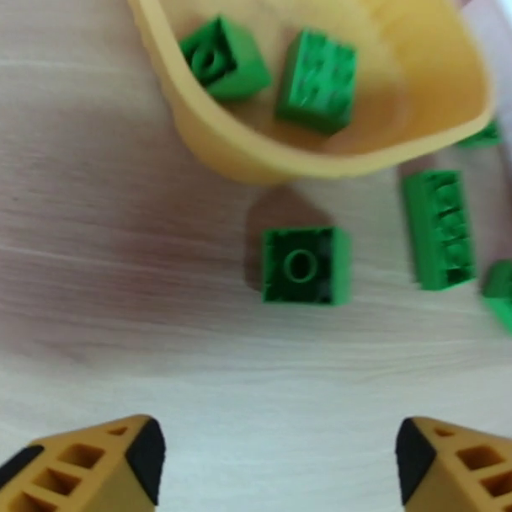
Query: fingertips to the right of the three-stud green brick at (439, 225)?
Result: no
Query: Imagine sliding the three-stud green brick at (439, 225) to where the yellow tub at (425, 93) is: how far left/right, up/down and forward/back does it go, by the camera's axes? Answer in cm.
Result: left 0.1, up 7.7, back 0.3
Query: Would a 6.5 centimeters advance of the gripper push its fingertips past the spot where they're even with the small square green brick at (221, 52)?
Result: no
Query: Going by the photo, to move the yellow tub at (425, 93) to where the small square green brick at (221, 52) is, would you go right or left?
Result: left
